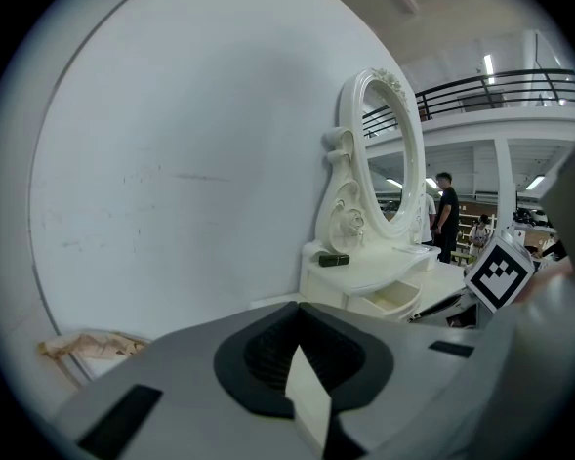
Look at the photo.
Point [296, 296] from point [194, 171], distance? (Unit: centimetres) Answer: 33.8 centimetres
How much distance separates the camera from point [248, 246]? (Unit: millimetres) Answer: 289 millimetres
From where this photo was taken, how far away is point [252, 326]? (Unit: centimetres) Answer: 6.5 centimetres
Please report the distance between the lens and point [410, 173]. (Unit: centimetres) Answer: 54.5 centimetres
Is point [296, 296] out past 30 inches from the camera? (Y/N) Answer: N
